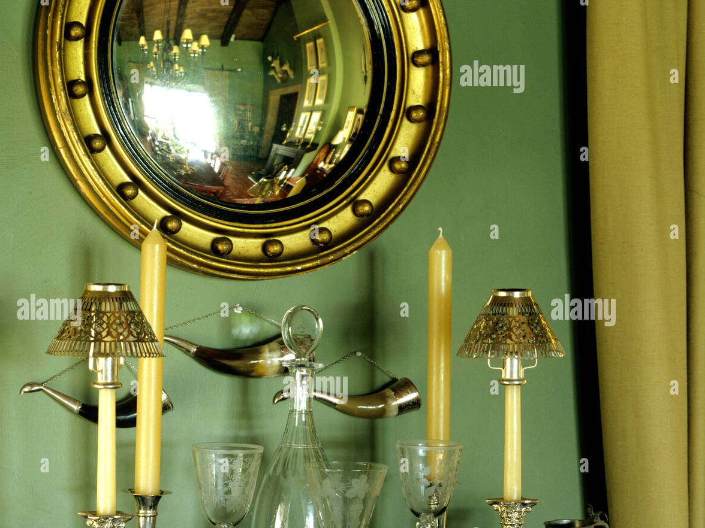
Report the longest visible dimension of the cream candle seen at 151,370. Answer in m. Around 0.31m long.
Would a 0.06m slot accommodate the cream candle seen at 151,370 widthwise? Reply YES or NO. YES.
What's the distance to the glass goblet seen at 225,514 from the camera position in m? The glass goblet seen at 225,514 sits about 1.68m away.
Depth estimate for the cream candle seen at 151,370, please. Answer in m. 1.70m.
